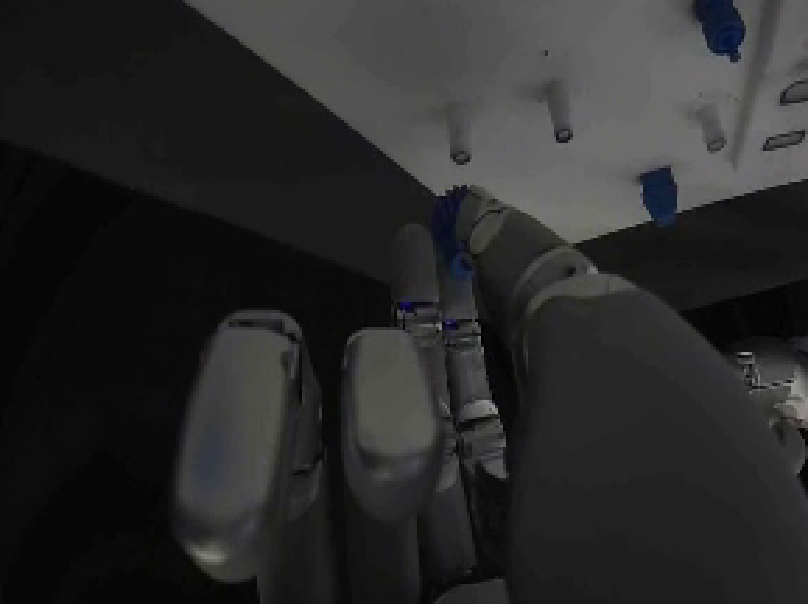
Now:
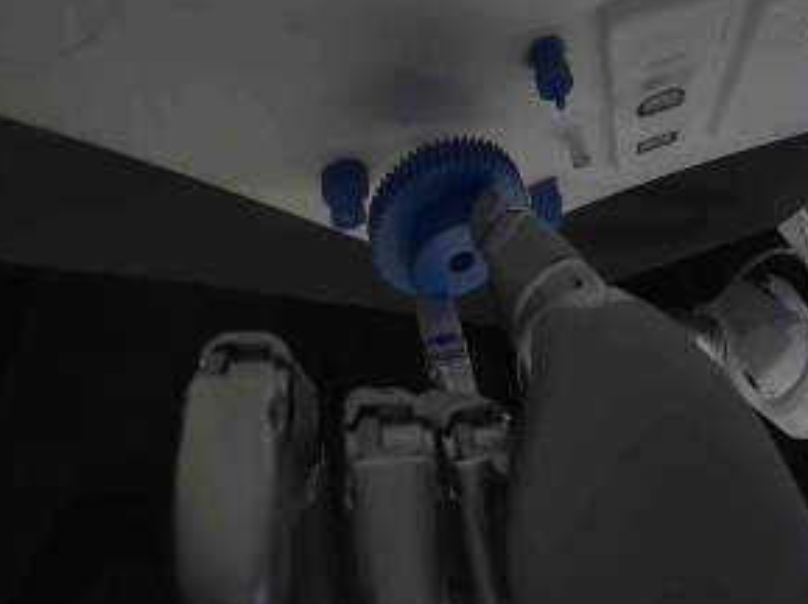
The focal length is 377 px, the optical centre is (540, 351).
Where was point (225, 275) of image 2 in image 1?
[293, 221]
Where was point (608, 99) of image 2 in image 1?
[753, 78]
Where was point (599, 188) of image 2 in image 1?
[715, 189]
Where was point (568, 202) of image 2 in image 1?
[684, 199]
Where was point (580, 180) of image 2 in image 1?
[697, 174]
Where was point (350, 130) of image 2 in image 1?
[483, 48]
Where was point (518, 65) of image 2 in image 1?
[680, 13]
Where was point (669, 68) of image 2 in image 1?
out of view
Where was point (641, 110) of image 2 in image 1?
[783, 97]
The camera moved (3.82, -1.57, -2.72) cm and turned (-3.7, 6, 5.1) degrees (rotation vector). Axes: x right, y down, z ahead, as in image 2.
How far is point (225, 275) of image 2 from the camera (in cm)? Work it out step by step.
In image 1: (293, 221)
Lens distortion: too large to triangulate
Estimated depth ≈ 17.6 cm
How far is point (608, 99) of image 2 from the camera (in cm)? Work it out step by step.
In image 1: (753, 78)
Lens distortion: too large to triangulate
Estimated depth ≈ 16.0 cm
